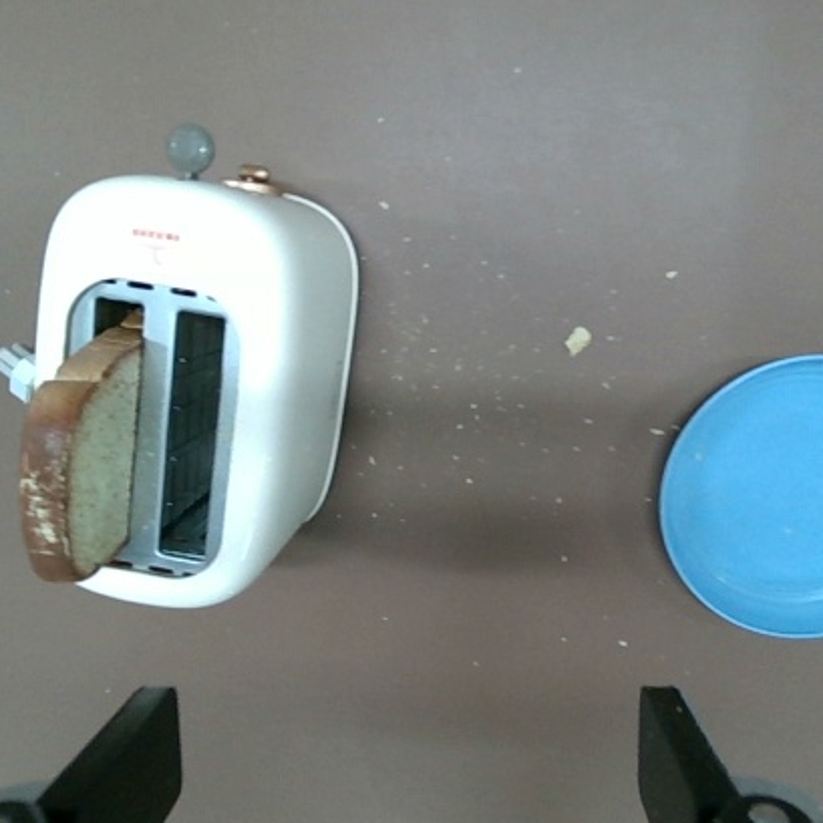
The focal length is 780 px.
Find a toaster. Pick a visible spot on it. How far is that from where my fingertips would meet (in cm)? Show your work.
Where the fingertips would meet: at (412, 703), depth ≈ 16.4 cm
Toaster: at (234, 270), depth ≈ 37.3 cm
Ahead = object depth − fingertip depth = 37.3 − 16.4 = 20.9 cm
Right of the fingertips ≈ -9.8 cm
Down from the fingertips ≈ -12.8 cm
Total distance = √(ahead² + right² + down²) = √(20.9² + (-9.8)² + (-12.8)²) = 26.4 cm
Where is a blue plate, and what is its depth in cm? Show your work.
Location: (813, 479)
Opposite edges: (811, 357), (811, 636)
Apparent size = 636 − 357 = 279 px
Physical size ≈ 19.6 cm
Distance from the camera = focal length × physical size ÷ apparent size = 780 × 19.6 ÷ 279 = 54.8 cm
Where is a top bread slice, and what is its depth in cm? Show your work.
Location: (81, 419)
Opposite edges: (68, 579), (86, 347)
Apparent size = √((86 − 68)² + (579 − 347)²) = 233 px
Physical size ≈ 10.5 cm
Distance from the camera = focal length × physical size ÷ apparent size = 780 × 10.5 ÷ 233 = 35.2 cm
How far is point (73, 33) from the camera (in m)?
0.509
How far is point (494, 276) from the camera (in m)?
0.525
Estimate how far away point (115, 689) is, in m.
0.604
